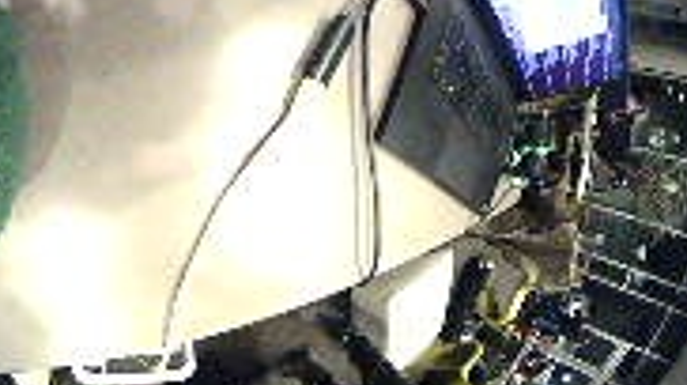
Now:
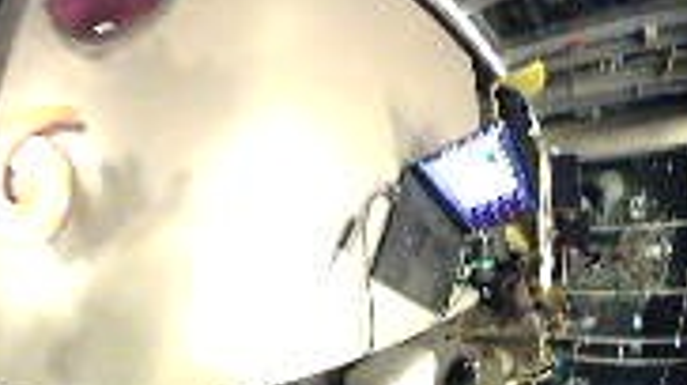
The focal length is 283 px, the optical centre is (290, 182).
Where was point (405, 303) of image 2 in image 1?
[431, 192]
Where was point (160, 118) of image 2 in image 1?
out of view
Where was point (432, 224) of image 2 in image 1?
[480, 68]
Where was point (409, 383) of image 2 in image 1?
[422, 288]
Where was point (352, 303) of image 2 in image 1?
[338, 193]
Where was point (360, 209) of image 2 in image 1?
[356, 4]
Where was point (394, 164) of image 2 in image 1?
out of view
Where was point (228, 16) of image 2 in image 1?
out of view
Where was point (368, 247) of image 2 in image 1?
[370, 82]
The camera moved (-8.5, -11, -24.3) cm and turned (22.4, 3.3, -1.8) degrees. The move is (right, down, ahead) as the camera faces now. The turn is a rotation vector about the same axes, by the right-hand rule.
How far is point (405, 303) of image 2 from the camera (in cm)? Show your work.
Match in image 1: (431, 192)
Lens distortion: too large to triangulate
Depth by eye ≈ 58.2 cm
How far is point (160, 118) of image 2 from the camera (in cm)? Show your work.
Match in image 1: out of view, so can't triangulate
Depth by eye ≈ 32.8 cm
